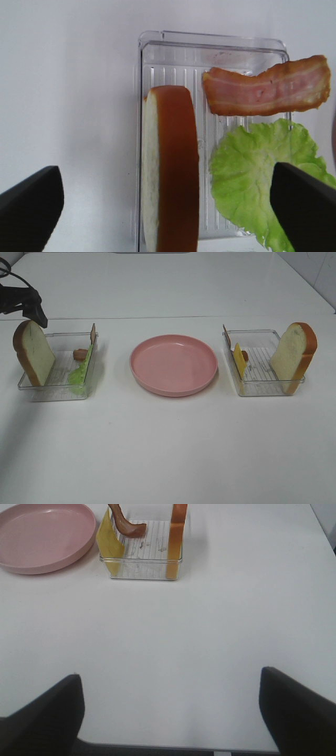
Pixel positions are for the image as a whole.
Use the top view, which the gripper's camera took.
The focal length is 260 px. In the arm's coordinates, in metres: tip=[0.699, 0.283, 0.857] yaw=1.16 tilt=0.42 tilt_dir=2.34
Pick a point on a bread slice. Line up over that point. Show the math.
Bread slice: at (170, 168)
Going straight down, the gripper lands at: (166, 182)
Gap right in the picture ≈ 0.000 m
Gap up in the picture ≈ 0.007 m
Picture right, in the arm's axes = (cos(yaw), sin(yaw)) = (cos(1.16), sin(1.16)) = (0.399, 0.917)
Picture up, in the arm's axes = (-sin(yaw), cos(yaw)) = (-0.917, 0.399)
Move = gap right · picture right + gap up · picture up = 0.000 · (0.399, 0.917) + 0.007 · (-0.917, 0.399) = (-0.006, 0.003) m
New position = tip + move = (0.699, 0.283) + (-0.006, 0.003) = (0.693, 0.286) m
Distance to move = √((-0.006)² + 0.003²) = 0.007 m
Lined up to begin with (within 0.02 m)? 0.007 < 0.02, so yes
